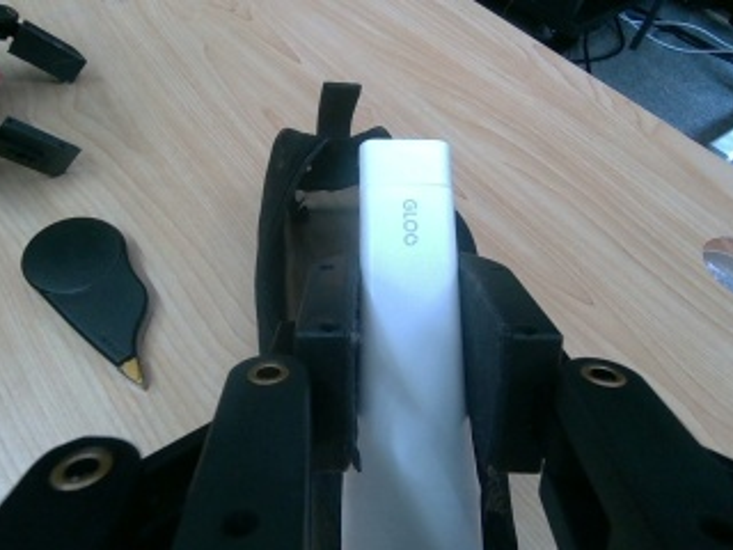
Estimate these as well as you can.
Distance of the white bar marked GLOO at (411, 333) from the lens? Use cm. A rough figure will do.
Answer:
10 centimetres
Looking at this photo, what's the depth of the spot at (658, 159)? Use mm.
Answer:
361 millimetres
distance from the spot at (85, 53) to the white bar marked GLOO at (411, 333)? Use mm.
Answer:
390 millimetres
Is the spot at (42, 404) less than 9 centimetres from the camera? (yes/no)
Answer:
no
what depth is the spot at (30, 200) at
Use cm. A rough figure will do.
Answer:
28 centimetres
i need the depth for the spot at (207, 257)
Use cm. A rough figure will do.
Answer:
27 centimetres
